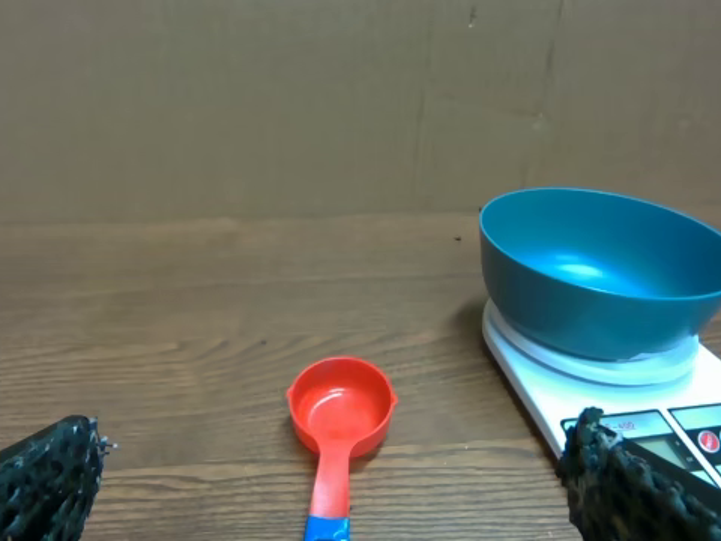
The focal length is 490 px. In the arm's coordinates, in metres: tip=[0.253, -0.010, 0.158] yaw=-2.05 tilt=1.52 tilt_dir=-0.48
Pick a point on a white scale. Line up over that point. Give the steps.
White scale: at (639, 398)
Spot straight below the gripper: below the picture
Gap right in the picture ≈ 0.195 m
Gap up in the picture ≈ 0.165 m
Picture right, in the arm's axes = (cos(yaw), sin(yaw)) = (cos(-2.05), sin(-2.05)) = (-0.461, -0.887)
Picture up, in the arm's axes = (-sin(yaw), cos(yaw)) = (0.887, -0.461)
Move = gap right × picture right + gap up × picture up = 0.195 × (-0.461, -0.887) + 0.165 × (0.887, -0.461) = (0.056, -0.249) m
New position = tip + move = (0.253, -0.010) + (0.056, -0.249) = (0.309, -0.259) m
Distance to move = √(0.056² + (-0.249)²) = 0.255 m
Lined up already (within 0.02 m)? 0.255 ≥ 0.02, so no
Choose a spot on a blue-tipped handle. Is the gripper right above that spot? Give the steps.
Blue-tipped handle: at (329, 490)
Spot straight below the gripper: below the picture
Gap right in the picture ≈ -0.001 m
Gap up in the picture ≈ 0.100 m
Picture right, in the arm's axes = (cos(yaw), sin(yaw)) = (cos(-2.05), sin(-2.05)) = (-0.461, -0.887)
Picture up, in the arm's axes = (-sin(yaw), cos(yaw)) = (0.887, -0.461)
Move = gap right × picture right + gap up × picture up = -0.001 × (-0.461, -0.887) + 0.100 × (0.887, -0.461) = (0.089, -0.045) m
New position = tip + move = (0.253, -0.010) + (0.089, -0.045) = (0.342, -0.055) m
Distance to move = √(0.089² + (-0.045)²) = 0.100 m
Lined up (within 0.02 m)? 0.100 ≥ 0.02, so no
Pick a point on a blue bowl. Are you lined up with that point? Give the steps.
Blue bowl: at (609, 274)
Spot straight below the gripper: below the picture
Gap right in the picture ≈ 0.224 m
Gap up in the picture ≈ 0.283 m
Picture right, in the arm's axes = (cos(yaw), sin(yaw)) = (cos(-2.05), sin(-2.05)) = (-0.461, -0.887)
Picture up, in the arm's axes = (-sin(yaw), cos(yaw)) = (0.887, -0.461)
Move = gap right × picture right + gap up × picture up = 0.224 × (-0.461, -0.887) + 0.283 × (0.887, -0.461) = (0.148, -0.329) m
New position = tip + move = (0.253, -0.010) + (0.148, -0.329) = (0.401, -0.339) m
Distance to move = √(0.148² + (-0.329)²) = 0.361 m
Lined up (within 0.02 m)? 0.361 ≥ 0.02, so no
